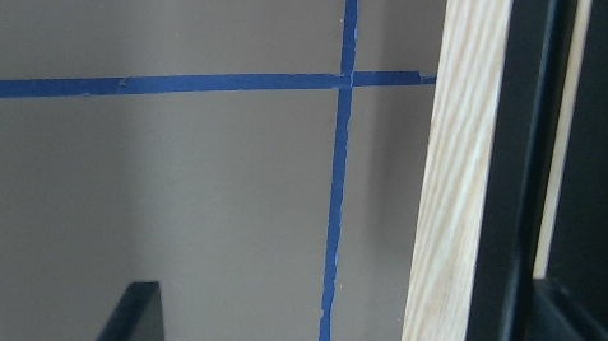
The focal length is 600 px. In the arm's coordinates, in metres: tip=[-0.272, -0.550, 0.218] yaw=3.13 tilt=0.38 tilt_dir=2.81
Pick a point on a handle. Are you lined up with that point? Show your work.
Handle: at (524, 166)
Spot straight below the gripper: (194, 108)
Error right in the picture ≈ 0.026 m
Error up in the picture ≈ 0.044 m, after correcting for the viewing angle (in raw pixels, the point is below the landing spot)
Picture right, in the arm's axes = (cos(yaw), sin(yaw)) = (cos(3.13), sin(3.13)) = (-1.000, 0.012)
Picture up, in the arm's axes = (-sin(yaw), cos(yaw)) = (-0.012, -1.000)
Move = error right × picture right + error up × picture up = 0.026 × (-1.000, 0.012) + 0.044 × (-0.012, -1.000) = (-0.027, -0.044) m
New position = tip + move = (-0.272, -0.550) + (-0.027, -0.044) = (-0.299, -0.594) m
Length of the move = √((-0.027)² + (-0.044)²) = 0.052 m
Lined up (within 0.02 m)? 0.052 ≥ 0.02, so no
